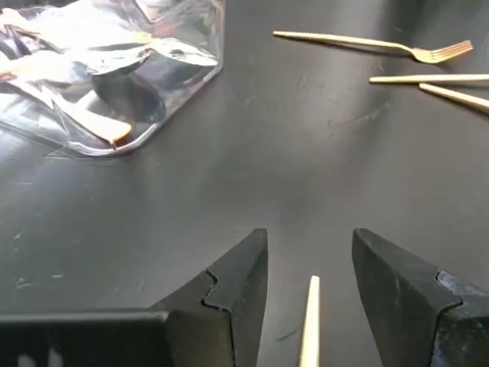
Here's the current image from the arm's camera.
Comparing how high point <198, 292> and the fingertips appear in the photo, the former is lower.
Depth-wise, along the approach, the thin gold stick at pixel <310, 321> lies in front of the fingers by 1.9 centimeters.
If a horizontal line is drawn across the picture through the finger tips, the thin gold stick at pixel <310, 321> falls below it.
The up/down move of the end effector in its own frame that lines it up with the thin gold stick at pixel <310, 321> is 5.0 centimeters down.
